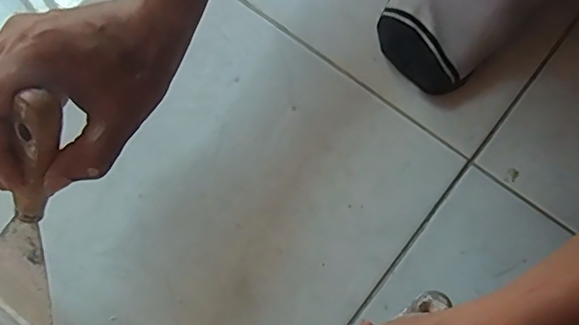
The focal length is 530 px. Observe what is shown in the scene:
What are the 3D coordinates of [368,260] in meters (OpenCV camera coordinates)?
(0.058, 0.073, 0.390)

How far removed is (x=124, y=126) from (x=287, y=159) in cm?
15.0

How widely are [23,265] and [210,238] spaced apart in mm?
127

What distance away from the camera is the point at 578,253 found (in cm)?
29.3

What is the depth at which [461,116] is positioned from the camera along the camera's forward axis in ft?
1.418

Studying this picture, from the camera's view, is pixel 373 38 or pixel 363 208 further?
pixel 373 38

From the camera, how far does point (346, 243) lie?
39.3cm

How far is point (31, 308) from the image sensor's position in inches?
13.16

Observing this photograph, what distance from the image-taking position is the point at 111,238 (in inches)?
15.13

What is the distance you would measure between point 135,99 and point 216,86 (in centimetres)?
14.0

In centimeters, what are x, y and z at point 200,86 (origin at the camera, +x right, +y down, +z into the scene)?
(-7.1, -5.9, 42.8)

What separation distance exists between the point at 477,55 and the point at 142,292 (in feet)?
1.013

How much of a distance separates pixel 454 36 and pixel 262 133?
6.37 inches

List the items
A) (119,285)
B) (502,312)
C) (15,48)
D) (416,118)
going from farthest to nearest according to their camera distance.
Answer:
(416,118)
(119,285)
(502,312)
(15,48)

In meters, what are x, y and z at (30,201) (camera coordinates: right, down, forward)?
(-0.144, 0.022, 0.290)

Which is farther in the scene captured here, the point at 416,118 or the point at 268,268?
the point at 416,118

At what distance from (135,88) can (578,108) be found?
34.9 cm

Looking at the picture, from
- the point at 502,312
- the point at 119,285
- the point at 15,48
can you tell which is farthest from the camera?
the point at 119,285

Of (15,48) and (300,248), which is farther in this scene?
(300,248)

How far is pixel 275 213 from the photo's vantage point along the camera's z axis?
39.9 centimetres

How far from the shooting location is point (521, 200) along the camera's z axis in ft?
1.346

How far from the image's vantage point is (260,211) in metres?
0.398

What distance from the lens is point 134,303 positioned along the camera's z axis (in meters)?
0.371
